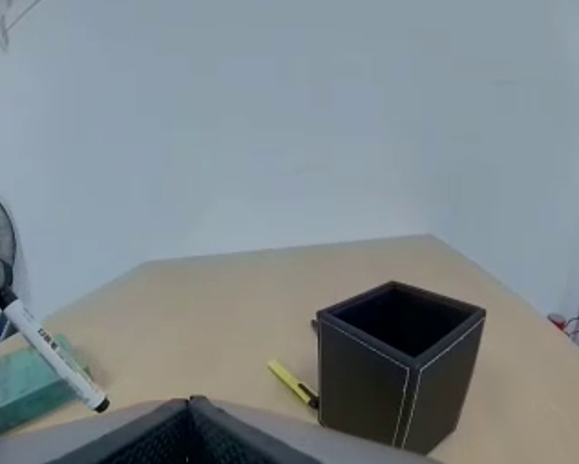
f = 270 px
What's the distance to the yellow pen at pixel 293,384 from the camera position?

27.4 cm

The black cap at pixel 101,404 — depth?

12.2 cm

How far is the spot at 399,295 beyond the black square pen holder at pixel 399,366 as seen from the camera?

9.3 cm

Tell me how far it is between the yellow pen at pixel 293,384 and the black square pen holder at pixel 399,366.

16.6 cm

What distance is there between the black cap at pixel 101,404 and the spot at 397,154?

87.6 cm

